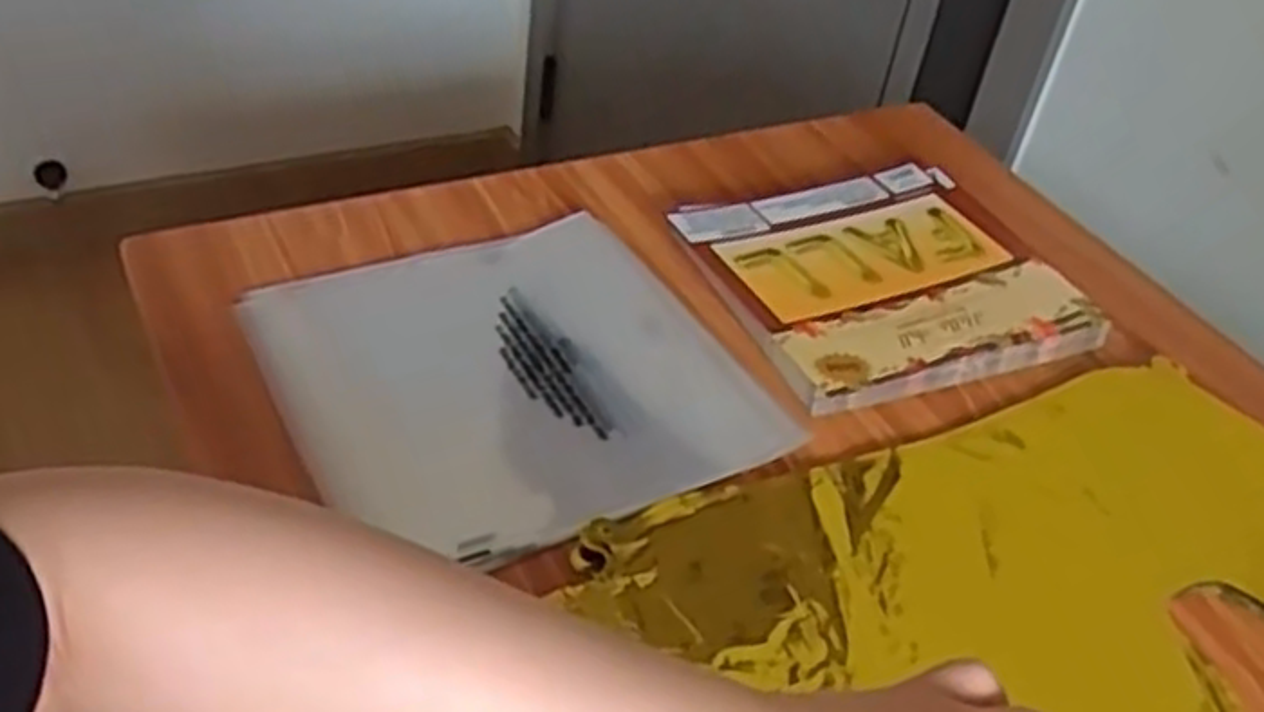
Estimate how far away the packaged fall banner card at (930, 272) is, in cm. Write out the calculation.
Opposite edges: (669, 213), (1109, 329)
Real size ≈ 25.8 cm
Size in pixels = √((1109 − 669)² + (329 − 213)²) = 455 px
Focal length ≈ 1170 px
Distance = focal length × real size / size in pixels = 1170 × 25.8 / 455 = 66.3 cm
